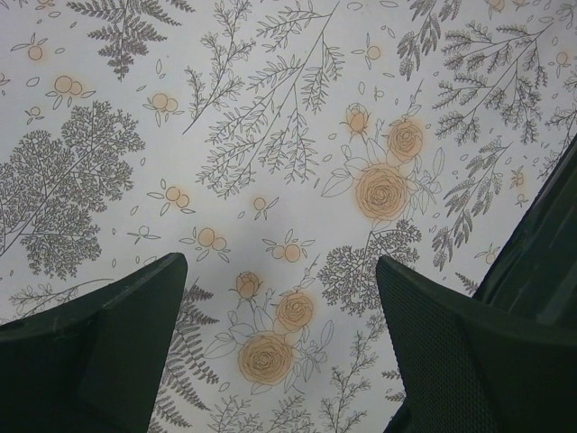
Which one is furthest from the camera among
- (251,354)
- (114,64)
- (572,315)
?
(572,315)

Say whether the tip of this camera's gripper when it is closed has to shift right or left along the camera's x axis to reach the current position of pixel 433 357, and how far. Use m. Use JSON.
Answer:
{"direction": "right", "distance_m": 0.041}

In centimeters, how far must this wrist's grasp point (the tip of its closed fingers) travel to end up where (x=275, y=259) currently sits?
10.1

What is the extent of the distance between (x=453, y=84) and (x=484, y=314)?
0.728 ft

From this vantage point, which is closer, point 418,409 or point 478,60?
point 418,409

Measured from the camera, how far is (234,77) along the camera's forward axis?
23.4 centimetres

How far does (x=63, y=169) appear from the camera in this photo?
22.6cm

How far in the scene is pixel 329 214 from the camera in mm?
252

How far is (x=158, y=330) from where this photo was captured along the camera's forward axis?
12.0cm

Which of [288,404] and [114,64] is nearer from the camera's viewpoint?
[114,64]

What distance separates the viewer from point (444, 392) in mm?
86

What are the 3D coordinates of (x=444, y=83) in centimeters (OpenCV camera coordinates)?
(11.8, -9.8, 25.3)

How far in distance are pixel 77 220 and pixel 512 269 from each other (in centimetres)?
32.2

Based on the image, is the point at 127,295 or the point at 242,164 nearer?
the point at 127,295

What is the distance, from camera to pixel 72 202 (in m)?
0.229

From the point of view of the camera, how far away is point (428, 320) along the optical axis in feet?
0.314

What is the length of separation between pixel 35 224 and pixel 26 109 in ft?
0.238

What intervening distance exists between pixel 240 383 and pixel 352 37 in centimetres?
25.7

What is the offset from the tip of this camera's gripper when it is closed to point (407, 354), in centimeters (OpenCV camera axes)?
(4.1, 2.5, -3.9)

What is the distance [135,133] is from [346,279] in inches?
6.94

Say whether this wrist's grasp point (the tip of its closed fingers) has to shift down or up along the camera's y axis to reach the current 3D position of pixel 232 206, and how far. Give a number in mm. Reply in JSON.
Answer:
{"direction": "up", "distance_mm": 27}

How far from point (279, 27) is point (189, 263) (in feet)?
0.558

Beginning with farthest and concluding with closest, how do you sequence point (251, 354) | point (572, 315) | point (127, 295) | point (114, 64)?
point (572, 315)
point (251, 354)
point (114, 64)
point (127, 295)

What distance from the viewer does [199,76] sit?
0.758 ft

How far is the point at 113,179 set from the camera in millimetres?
230

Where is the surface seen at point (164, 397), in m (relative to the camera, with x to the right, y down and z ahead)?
(-0.083, 0.126, 0.249)

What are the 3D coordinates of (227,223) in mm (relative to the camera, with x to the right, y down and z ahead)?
(-37, 2, 243)
